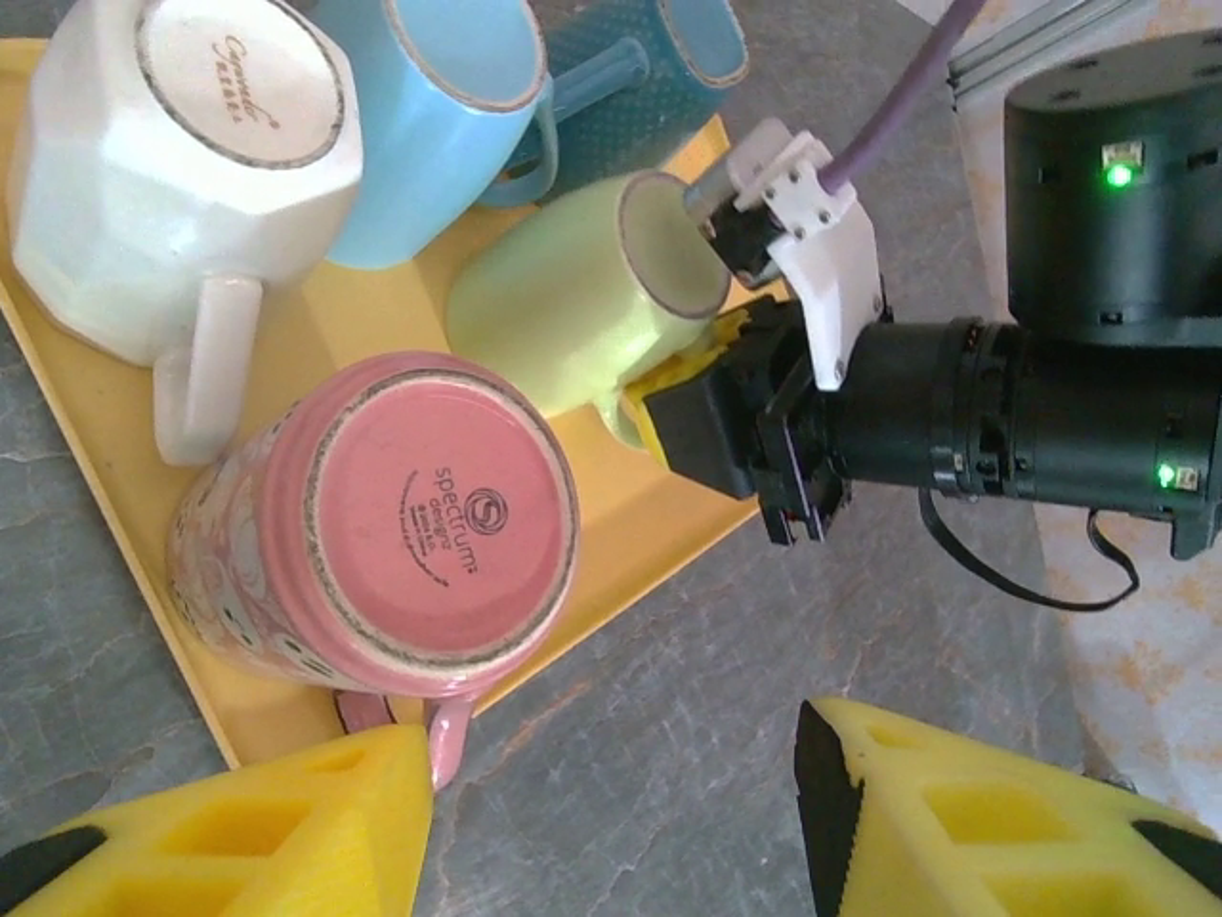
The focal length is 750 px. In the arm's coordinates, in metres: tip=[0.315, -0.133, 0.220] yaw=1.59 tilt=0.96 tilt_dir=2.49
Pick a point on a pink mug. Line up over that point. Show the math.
Pink mug: at (411, 526)
Going straight down, the gripper lands at: (208, 683)
Gap right in the picture ≈ 0.016 m
Gap up in the picture ≈ 0.040 m
Picture right, in the arm's axes = (cos(yaw), sin(yaw)) = (cos(1.59), sin(1.59)) = (-0.019, 1.000)
Picture up, in the arm's axes = (-sin(yaw), cos(yaw)) = (-1.000, -0.019)
Move = gap right × picture right + gap up × picture up = 0.016 × (-0.019, 1.000) + 0.040 × (-1.000, -0.019) = (-0.040, 0.015) m
Goal = tip + move = (0.315, -0.133) + (-0.040, 0.015) = (0.275, -0.118) m
Distance to move = √((-0.040)² + 0.015²) = 0.043 m
Lined up before moving (within 0.02 m)? 0.043 ≥ 0.02, so no
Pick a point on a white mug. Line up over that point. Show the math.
White mug: at (184, 153)
Going straight down, the gripper lands at: (208, 683)
Gap right in the picture ≈ -0.043 m
Gap up in the picture ≈ 0.117 m
Picture right, in the arm's axes = (cos(yaw), sin(yaw)) = (cos(1.59), sin(1.59)) = (-0.019, 1.000)
Picture up, in the arm's axes = (-sin(yaw), cos(yaw)) = (-1.000, -0.019)
Move = gap right × picture right + gap up × picture up = -0.043 × (-0.019, 1.000) + 0.117 × (-1.000, -0.019) = (-0.116, -0.045) m
Goal = tip + move = (0.315, -0.133) + (-0.116, -0.045) = (0.199, -0.178) m
Distance to move = √((-0.116)² + (-0.045)²) = 0.124 m
Lined up before moving (within 0.02 m)? 0.124 ≥ 0.02, so no
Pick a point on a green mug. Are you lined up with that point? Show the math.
Green mug: at (562, 297)
Going straight down, the gripper lands at: (208, 683)
Gap right in the picture ≈ 0.087 m
Gap up in the picture ≈ 0.134 m
Picture right, in the arm's axes = (cos(yaw), sin(yaw)) = (cos(1.59), sin(1.59)) = (-0.019, 1.000)
Picture up, in the arm's axes = (-sin(yaw), cos(yaw)) = (-1.000, -0.019)
Move = gap right × picture right + gap up × picture up = 0.087 × (-0.019, 1.000) + 0.134 × (-1.000, -0.019) = (-0.136, 0.084) m
Goal = tip + move = (0.315, -0.133) + (-0.136, 0.084) = (0.179, -0.049) m
Distance to move = √((-0.136)² + 0.084²) = 0.160 m
Lined up (within 0.02 m)? 0.160 ≥ 0.02, so no
